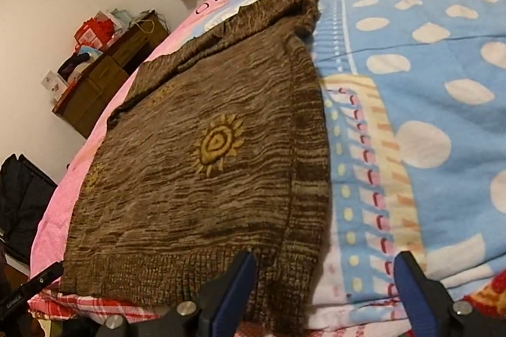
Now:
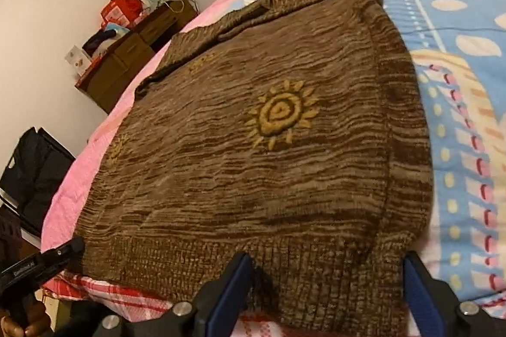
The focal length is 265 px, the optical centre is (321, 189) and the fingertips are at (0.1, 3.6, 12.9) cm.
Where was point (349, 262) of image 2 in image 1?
[257, 265]
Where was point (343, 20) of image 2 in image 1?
[274, 52]
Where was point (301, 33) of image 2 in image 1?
[241, 66]
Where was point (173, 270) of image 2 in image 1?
[141, 279]
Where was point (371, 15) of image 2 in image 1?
[292, 48]
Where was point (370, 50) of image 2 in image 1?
[287, 82]
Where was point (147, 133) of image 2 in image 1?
[117, 163]
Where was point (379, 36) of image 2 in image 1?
[297, 67]
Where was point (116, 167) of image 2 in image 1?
[93, 194]
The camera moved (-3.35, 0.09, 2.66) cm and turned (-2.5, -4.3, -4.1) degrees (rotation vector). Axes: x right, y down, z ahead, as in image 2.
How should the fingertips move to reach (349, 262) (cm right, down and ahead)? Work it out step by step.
In image 1: (257, 265)
Lens distortion: small
With the camera's turn undone = (257, 265) rotated by (2.5, 4.3, 4.1) degrees = (274, 248)
Parallax in x = 274 - 349 = -75 px
Pixels from centre = 274 - 321 = -47 px
Depth = (focal length × move right - pixels from centre × move ahead) / parallax = (265 × (-3.35) - (-47) × 2.66) / (-75) = (-887.75 - (-125.02)) / (-75) = -762.73 / (-75) = 10.2 cm
Right of the camera = (x - centre x) × depth / focal length = (349 - 321) × 10.2 / 265 = 1.1 cm
Down from the camera = (y - centre y) × depth / focal length = (262 - 189) × 10.2 / 265 = 2.8 cm
From the fingertips = (right, down, depth) - fingertips = (1.1, 2.8, 10.2) - (0.1, 3.6, 12.9) = (1.0, -0.8, -2.7) cm
Between the fingers? maybe
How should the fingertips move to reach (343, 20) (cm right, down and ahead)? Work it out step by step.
In image 1: (274, 52)
Lens distortion: too large to triangulate
Depth by eye ≈ 17.2 cm
Right of the camera ≈ 1.7 cm
Down from the camera ≈ -12.9 cm
From the fingertips = (right, down, depth) - fingertips = (1.7, -12.9, 17.2) - (0.1, 3.6, 12.9) = (1.6, -16.5, 4.3) cm
Between the fingers? no
